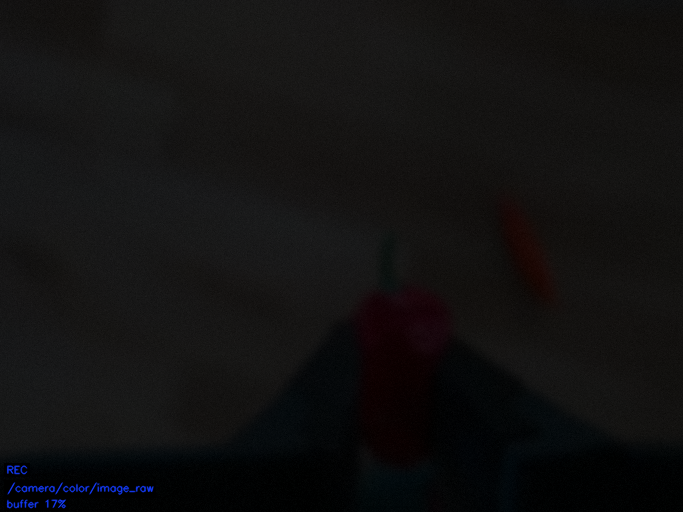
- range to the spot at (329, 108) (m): 0.255
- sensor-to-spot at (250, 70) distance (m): 0.258
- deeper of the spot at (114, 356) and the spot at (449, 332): spot at (114, 356)
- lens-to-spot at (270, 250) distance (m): 0.260
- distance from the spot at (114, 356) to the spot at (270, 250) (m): 0.105
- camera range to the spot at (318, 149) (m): 0.256
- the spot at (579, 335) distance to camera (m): 0.244
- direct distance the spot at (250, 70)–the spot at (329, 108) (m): 0.046
